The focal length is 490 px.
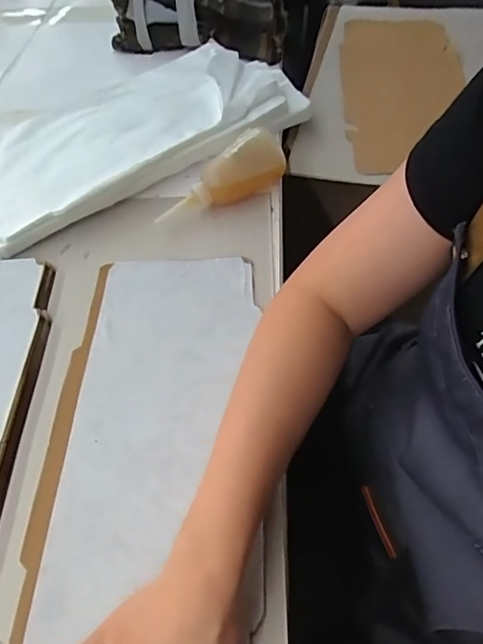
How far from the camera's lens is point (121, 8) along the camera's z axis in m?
0.814

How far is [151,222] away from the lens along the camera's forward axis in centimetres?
61.6

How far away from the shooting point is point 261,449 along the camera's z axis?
366 millimetres

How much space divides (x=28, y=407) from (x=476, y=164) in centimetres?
41.9

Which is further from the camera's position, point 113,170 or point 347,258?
point 113,170

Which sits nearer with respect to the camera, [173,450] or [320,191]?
[173,450]

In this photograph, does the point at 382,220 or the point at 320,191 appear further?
the point at 320,191

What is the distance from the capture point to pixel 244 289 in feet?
1.747

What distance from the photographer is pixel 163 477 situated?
0.429 m

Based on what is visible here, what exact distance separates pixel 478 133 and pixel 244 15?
640 mm

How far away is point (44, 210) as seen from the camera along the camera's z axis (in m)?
0.577

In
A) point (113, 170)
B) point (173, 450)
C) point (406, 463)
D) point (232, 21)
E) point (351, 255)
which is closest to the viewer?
point (406, 463)

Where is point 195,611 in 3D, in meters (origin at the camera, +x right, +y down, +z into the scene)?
(-0.029, 0.185, 0.320)

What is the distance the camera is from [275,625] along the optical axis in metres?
0.359

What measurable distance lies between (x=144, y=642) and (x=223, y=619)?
5.6 cm

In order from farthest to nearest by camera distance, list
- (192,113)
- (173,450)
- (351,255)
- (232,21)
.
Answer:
(232,21) → (192,113) → (173,450) → (351,255)

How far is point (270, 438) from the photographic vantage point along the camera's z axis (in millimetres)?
372

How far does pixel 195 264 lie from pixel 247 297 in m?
0.080

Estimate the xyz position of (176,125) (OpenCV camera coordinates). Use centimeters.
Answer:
(-8.6, -26.0, 65.7)

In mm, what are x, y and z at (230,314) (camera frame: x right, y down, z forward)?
(-11, -8, 517)

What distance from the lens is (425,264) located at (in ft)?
1.134

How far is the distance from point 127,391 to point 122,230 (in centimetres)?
22.7

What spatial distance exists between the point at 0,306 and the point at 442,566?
472 mm
